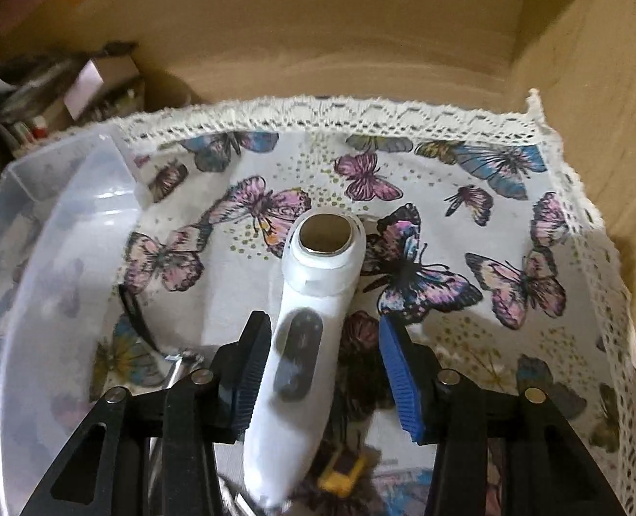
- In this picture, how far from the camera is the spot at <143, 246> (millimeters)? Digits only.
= 192
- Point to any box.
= <65, 237>
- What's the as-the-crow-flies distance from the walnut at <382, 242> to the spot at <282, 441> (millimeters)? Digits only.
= Walnut not visible
